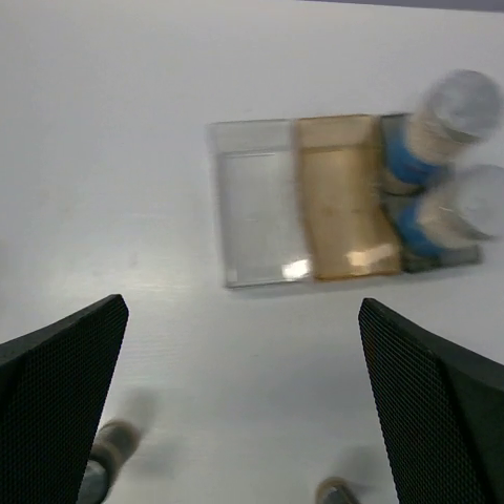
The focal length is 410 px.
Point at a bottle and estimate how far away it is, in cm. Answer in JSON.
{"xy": [462, 110], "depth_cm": 31.5}
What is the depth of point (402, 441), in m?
0.10
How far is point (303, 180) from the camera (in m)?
0.45
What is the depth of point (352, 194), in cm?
45.4
